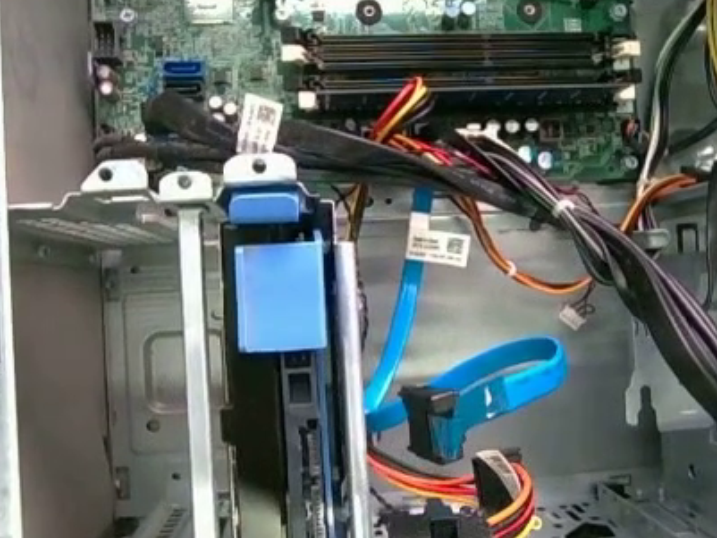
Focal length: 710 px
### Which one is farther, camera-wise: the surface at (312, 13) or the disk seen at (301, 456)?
The surface at (312, 13)

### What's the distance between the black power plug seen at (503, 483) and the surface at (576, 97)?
About 183 millimeters

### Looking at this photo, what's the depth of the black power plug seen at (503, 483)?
About 201 millimeters

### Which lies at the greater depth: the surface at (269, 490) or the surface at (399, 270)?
The surface at (399, 270)

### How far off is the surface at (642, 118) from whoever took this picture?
About 331 millimeters

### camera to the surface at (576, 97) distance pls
About 308 millimeters

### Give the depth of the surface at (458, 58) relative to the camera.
About 314 millimeters

